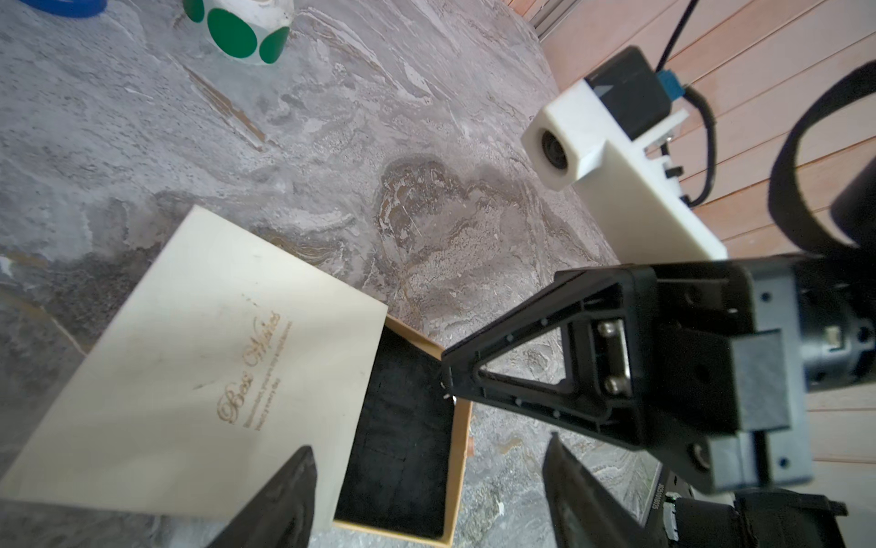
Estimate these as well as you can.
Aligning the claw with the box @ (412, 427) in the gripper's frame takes 1 cm left and 5 cm down.
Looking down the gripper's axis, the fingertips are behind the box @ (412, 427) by 5 cm.
